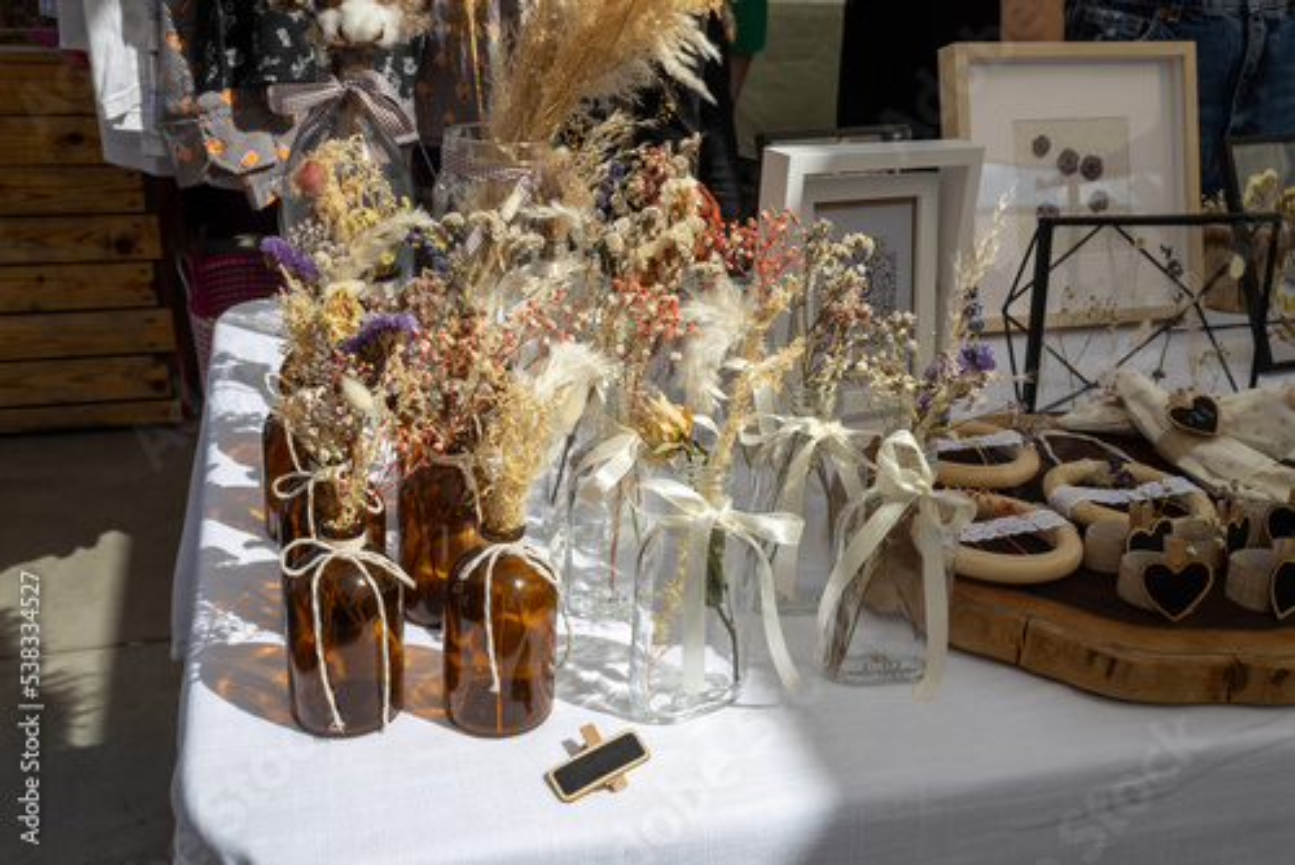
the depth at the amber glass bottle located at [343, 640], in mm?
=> Maybe 1092mm.
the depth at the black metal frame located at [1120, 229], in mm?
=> Maybe 1578mm.
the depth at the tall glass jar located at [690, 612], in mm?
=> Maybe 1115mm.
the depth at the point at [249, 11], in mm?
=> Maybe 2115mm.
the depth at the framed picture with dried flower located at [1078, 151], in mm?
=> Maybe 1844mm.
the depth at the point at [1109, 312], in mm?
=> Maybe 1636mm.
